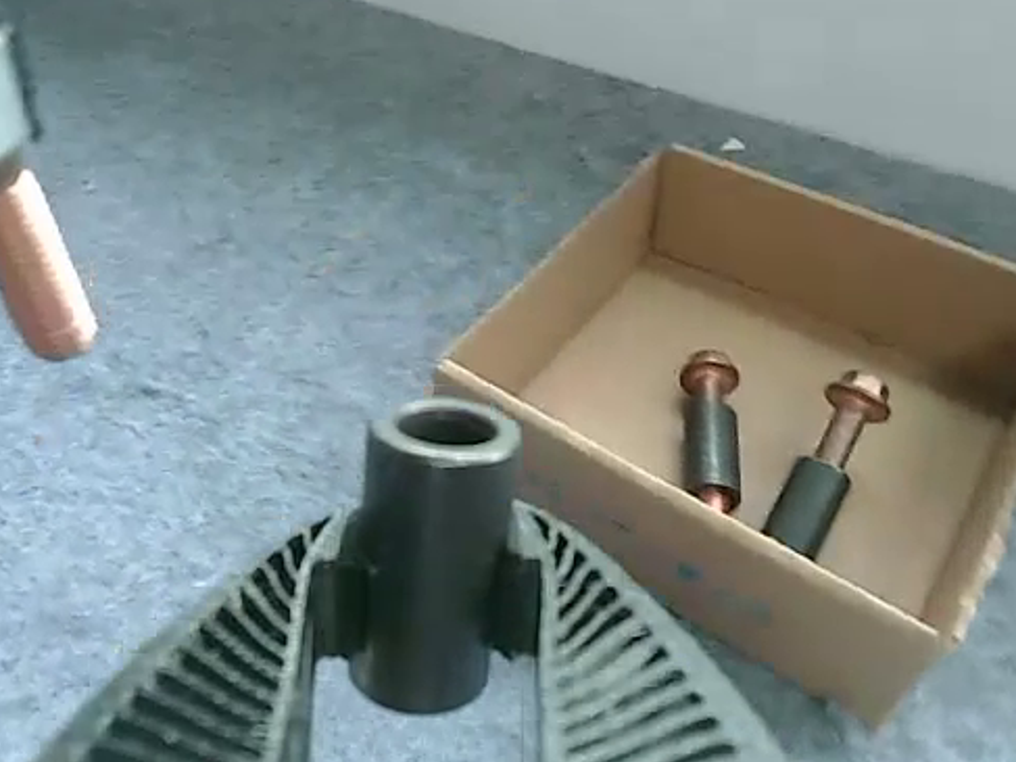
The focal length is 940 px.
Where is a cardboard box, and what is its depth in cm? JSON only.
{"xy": [710, 253], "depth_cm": 37.9}
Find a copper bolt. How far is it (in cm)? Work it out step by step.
Pixel: (858, 399)
Edges: (847, 459), (862, 373)
Apparent size = sqrt((862 - 847)**2 + (459 - 373)**2) = 87 px
True size ~ 2.7 cm
Distance = focal length * true size / apparent size = 940 * 2.7 / 87 = 29.2 cm
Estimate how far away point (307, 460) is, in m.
0.323
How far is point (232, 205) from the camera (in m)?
0.427
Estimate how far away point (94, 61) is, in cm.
52.0
